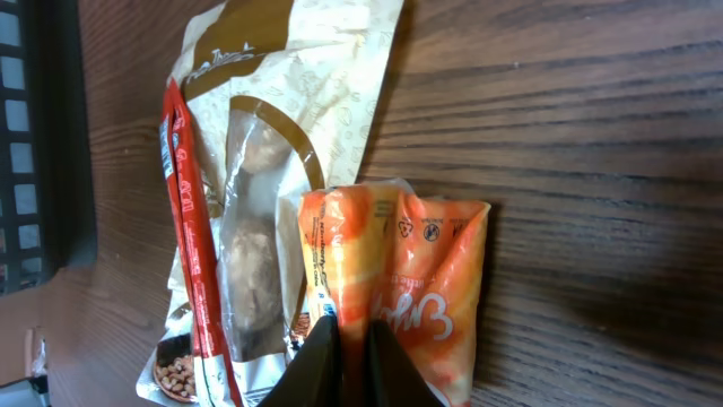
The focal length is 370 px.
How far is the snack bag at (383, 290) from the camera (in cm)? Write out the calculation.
True span ≈ 4.8 cm
Opposite edges: (309, 284), (478, 299)
Span in pixels = √((478 − 309)² + (299 − 284)²) = 170 px
Depth = focal length × true span / span in pixels = 370 × 4.8 / 170 = 10.4 cm
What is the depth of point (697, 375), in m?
0.085
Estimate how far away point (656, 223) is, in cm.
8.8
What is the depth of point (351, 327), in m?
0.084
